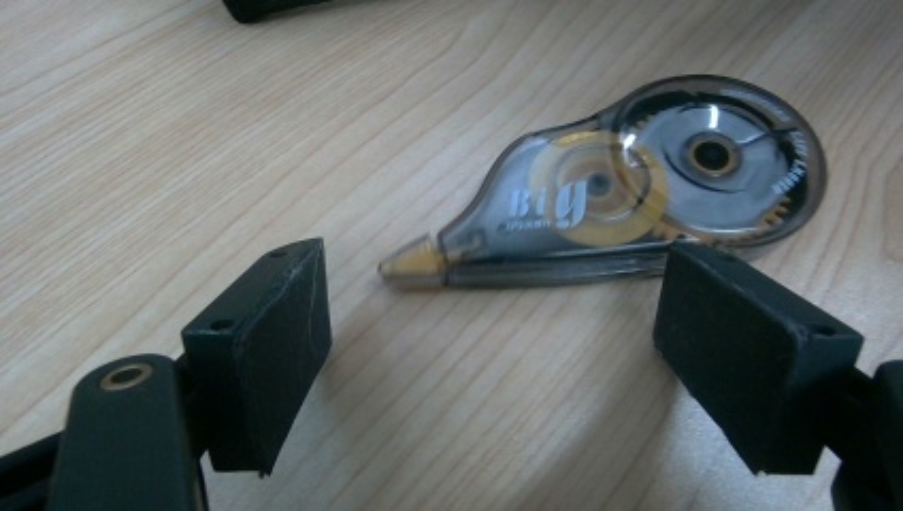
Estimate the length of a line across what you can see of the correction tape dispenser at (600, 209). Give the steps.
Actual size ~ 3.9 cm
Edges: (586, 120), (612, 276)
Size in pixels = sqrt((612 - 586)**2 + (276 - 120)**2) = 158 px
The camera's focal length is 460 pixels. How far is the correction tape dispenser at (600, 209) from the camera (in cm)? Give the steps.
Depth = focal length * actual size / size in pixels = 460 * 3.9 / 158 = 11.4 cm
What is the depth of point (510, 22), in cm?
14.7
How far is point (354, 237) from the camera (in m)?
0.12
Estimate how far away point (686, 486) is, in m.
0.09
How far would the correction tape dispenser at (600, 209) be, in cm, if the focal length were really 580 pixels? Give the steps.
Depth = focal length * actual size / size in pixels = 580 * 3.9 / 158 = 14.3 cm
